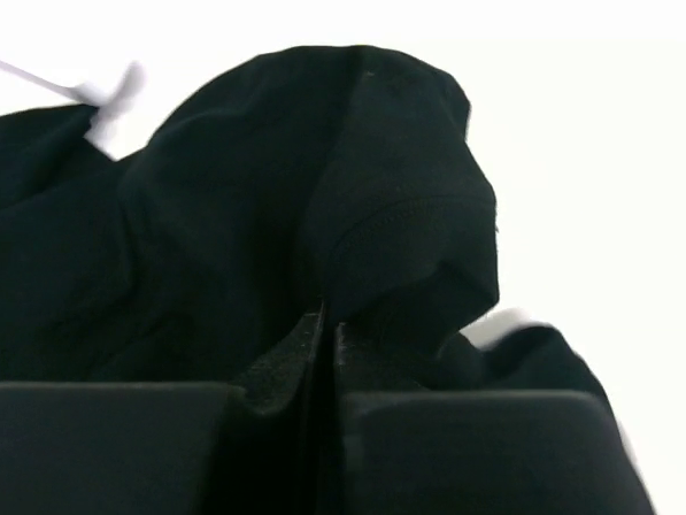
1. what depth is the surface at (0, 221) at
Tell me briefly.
From where the picture was taken, the surface at (0, 221) is about 19 cm away.
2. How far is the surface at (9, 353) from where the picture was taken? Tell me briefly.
Looking through the camera, the surface at (9, 353) is about 20 cm away.
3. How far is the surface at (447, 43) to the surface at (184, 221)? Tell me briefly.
The surface at (447, 43) and the surface at (184, 221) sit about 17 cm from each other.
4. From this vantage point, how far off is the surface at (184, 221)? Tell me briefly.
The surface at (184, 221) lies at roughly 18 cm from the camera.
